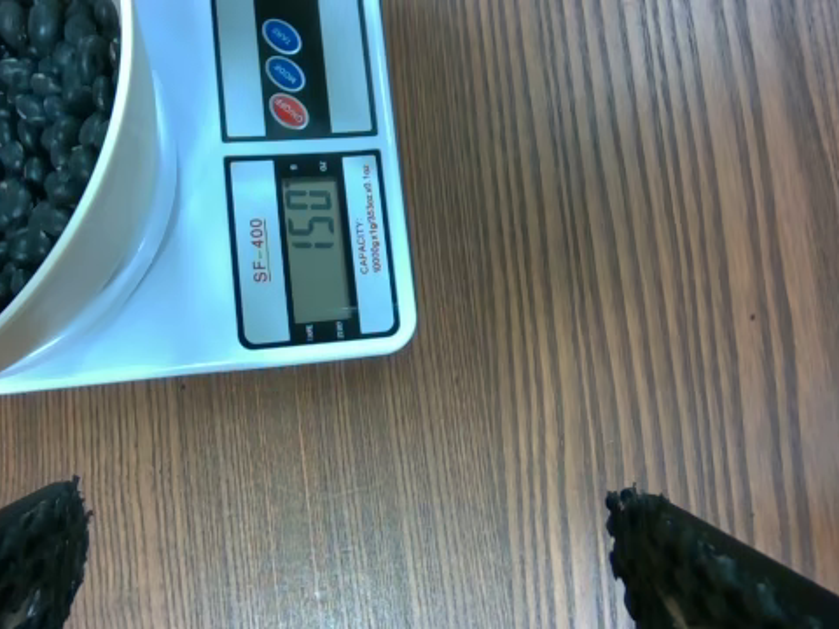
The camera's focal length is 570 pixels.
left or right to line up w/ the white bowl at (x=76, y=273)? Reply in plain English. To reach the white bowl at (x=76, y=273), the hand has to go left.
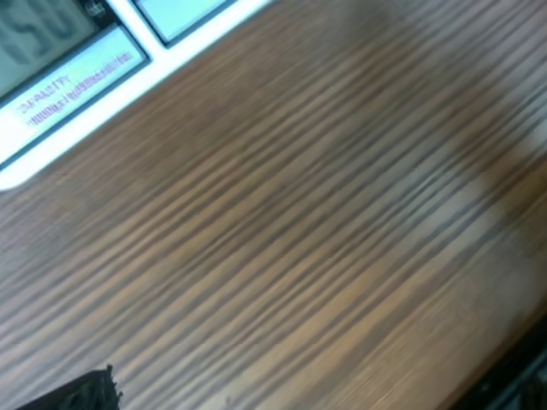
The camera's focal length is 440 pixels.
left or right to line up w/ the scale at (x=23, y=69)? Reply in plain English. To reach the scale at (x=23, y=69), the hand has to go left.
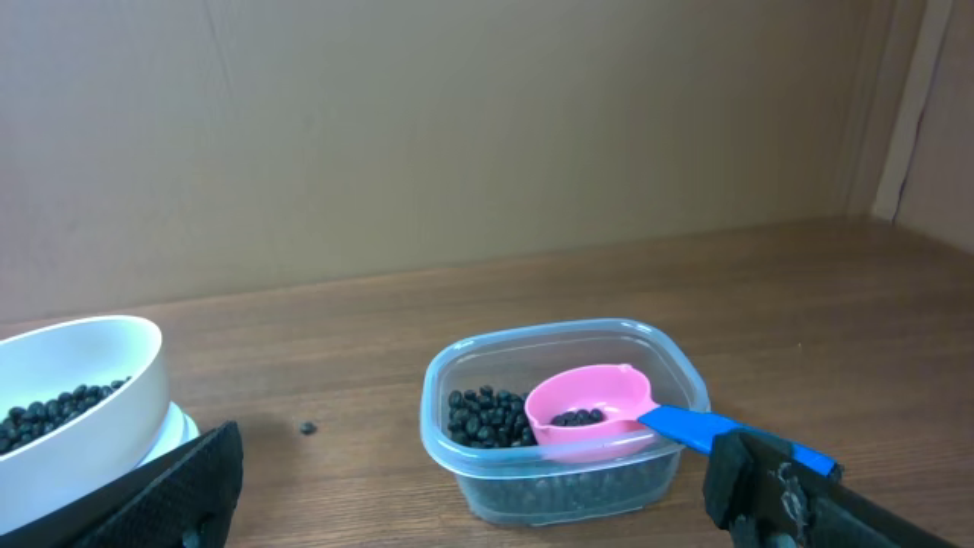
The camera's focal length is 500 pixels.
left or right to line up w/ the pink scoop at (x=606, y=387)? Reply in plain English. To reach the pink scoop at (x=606, y=387), the hand has to go right.
